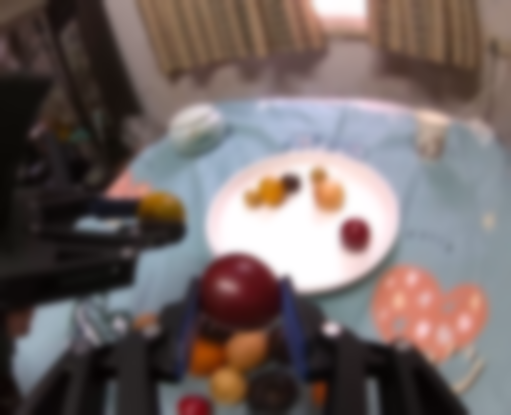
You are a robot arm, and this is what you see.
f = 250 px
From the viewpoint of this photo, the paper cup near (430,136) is 32.5 cm away.
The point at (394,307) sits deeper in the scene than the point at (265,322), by 12.1 cm.
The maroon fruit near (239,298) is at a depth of 9.3 cm.
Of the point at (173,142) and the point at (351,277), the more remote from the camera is the point at (173,142).
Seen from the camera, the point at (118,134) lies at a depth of 144.7 cm.
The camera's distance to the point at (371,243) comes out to 27.1 cm.
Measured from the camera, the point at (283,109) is 60.2 cm away.
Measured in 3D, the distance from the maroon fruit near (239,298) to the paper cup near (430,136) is 41.5 cm.
